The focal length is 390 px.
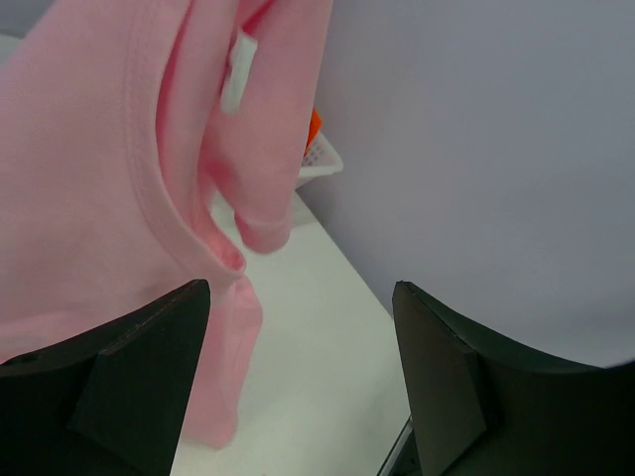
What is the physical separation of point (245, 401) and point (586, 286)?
499 mm

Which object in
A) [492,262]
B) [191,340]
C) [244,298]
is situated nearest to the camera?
[191,340]

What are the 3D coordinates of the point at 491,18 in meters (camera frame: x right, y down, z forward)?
(0.257, -0.325, 0.552)

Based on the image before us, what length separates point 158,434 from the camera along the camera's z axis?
0.103 m

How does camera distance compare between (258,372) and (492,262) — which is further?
(492,262)

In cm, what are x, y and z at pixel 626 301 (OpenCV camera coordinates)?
(43.3, 8.0, 53.0)

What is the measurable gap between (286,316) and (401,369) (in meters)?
0.218

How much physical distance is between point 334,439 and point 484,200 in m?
0.414

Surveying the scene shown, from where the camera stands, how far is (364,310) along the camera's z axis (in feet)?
2.064

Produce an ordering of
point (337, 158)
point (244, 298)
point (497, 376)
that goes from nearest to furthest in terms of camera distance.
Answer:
point (497, 376)
point (244, 298)
point (337, 158)

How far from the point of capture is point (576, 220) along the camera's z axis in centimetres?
54.2

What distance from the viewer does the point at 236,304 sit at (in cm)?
45.9

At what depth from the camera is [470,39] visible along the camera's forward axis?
0.571 meters

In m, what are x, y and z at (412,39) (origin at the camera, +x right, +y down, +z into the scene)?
(0.157, -0.327, 0.613)

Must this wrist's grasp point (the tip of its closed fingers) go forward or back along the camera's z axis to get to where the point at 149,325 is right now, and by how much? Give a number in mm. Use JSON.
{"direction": "back", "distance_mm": 52}

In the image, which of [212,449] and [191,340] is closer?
[191,340]

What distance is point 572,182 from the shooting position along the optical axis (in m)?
0.536

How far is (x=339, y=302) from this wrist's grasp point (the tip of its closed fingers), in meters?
0.458

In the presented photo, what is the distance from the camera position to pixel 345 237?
74.0 cm

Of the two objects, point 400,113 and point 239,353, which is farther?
point 400,113

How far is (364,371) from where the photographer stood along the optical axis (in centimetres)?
53.7

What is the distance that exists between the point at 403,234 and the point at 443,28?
33.0 centimetres

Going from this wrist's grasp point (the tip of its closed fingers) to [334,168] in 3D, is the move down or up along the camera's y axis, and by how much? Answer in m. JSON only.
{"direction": "up", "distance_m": 0.141}

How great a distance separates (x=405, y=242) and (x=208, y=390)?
43.3 centimetres

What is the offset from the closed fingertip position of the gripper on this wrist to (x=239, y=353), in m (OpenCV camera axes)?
(-0.075, 0.102, 0.271)

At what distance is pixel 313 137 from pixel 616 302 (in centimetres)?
52.1

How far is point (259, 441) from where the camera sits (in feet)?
1.221
